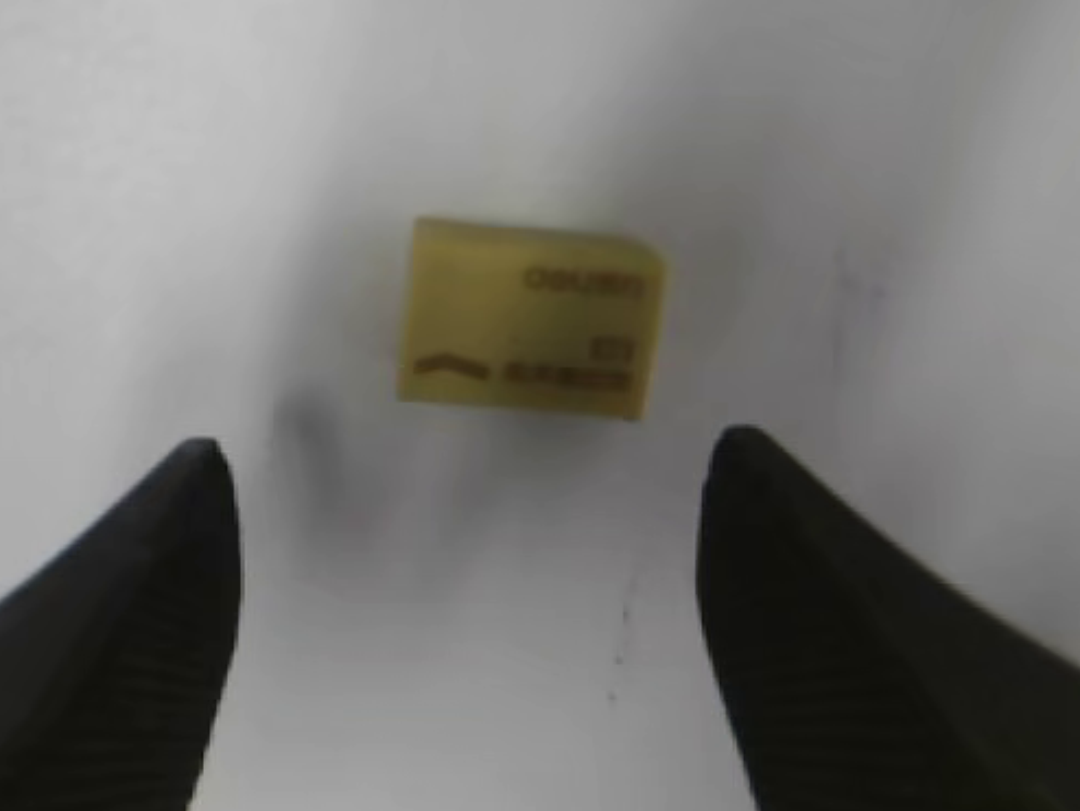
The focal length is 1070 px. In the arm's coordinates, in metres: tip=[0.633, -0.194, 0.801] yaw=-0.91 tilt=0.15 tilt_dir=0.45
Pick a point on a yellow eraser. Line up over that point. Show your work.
Yellow eraser: at (523, 320)
Spot straight below the gripper: (467, 431)
Error right in the picture ≈ 0.006 m
Error up in the picture ≈ 0.019 m
Picture right, in the arm's axes = (cos(yaw), sin(yaw)) = (cos(-0.91), sin(-0.91)) = (0.614, -0.790)
Picture up, in the arm's axes = (-sin(yaw), cos(yaw)) = (0.790, 0.614)
Move = error right * picture right + error up * picture up = 0.006 * (0.614, -0.790) + 0.019 * (0.790, 0.614) = (0.019, 0.007) m
Target = tip + move = (0.633, -0.194) + (0.019, 0.007) = (0.652, -0.187) m
Distance to move = sqrt(0.019^2 + 0.007^2) = 0.02025 m
Lined up before moving (within 0.02 m)? 0.02025 >= 0.02, so no
